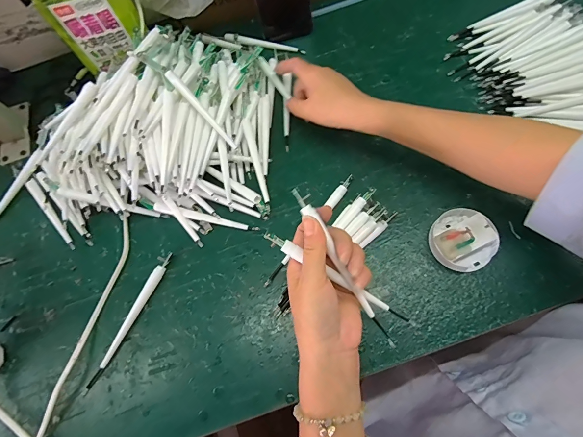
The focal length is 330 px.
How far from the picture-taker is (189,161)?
0.389 meters

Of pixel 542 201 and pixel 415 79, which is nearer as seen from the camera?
pixel 542 201

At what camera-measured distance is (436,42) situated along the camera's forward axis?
0.469 meters

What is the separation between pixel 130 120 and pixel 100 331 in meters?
0.232

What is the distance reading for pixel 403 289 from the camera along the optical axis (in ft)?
1.138

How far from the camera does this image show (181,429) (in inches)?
12.90

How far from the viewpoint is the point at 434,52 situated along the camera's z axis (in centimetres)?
46.1

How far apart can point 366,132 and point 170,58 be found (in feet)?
0.840

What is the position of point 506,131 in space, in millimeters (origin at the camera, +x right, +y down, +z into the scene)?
(191, -78, 288)

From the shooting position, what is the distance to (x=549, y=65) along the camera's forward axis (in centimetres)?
39.6

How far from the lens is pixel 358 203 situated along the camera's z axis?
0.370m

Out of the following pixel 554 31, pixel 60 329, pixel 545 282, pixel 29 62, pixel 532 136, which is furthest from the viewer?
pixel 29 62

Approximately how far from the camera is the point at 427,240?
36.2cm

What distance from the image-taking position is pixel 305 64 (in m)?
0.394

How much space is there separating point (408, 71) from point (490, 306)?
1.051 ft

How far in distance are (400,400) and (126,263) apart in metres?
0.402

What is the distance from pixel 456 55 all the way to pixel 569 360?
15.47 inches

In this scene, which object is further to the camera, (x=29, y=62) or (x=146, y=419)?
(x=29, y=62)

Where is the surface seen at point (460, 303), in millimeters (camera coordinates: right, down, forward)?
(173, 87, 335)

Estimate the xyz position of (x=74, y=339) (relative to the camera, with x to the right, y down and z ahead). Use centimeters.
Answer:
(-23.1, 13.0, 36.9)

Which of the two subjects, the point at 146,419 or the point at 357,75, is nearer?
the point at 146,419

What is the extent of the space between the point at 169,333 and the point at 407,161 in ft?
1.097

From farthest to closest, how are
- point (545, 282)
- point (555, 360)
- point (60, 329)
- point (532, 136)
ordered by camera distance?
point (60, 329) → point (545, 282) → point (532, 136) → point (555, 360)
